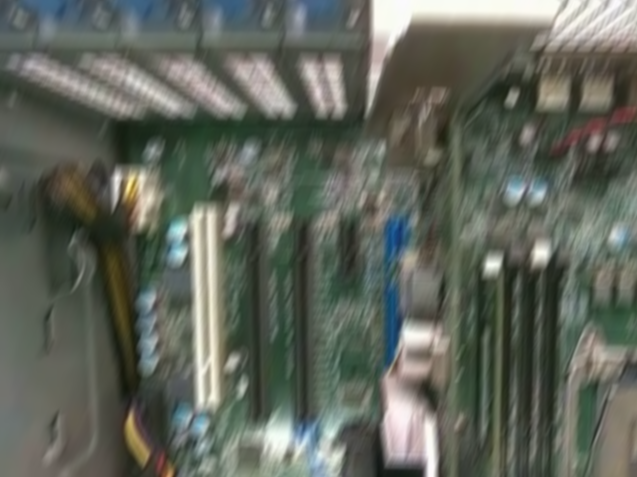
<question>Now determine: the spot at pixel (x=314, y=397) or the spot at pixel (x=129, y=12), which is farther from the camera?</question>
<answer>the spot at pixel (x=314, y=397)</answer>
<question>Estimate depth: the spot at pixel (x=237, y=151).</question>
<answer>~0.257 m</answer>
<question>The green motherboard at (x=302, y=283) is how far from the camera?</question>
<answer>~0.246 m</answer>
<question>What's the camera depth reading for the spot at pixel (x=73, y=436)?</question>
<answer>~0.220 m</answer>
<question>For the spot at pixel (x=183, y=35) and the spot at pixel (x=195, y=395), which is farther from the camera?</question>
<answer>the spot at pixel (x=195, y=395)</answer>
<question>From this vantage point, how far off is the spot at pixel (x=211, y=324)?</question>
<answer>~0.245 m</answer>
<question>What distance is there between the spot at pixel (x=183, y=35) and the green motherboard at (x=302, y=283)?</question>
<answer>~0.123 m</answer>
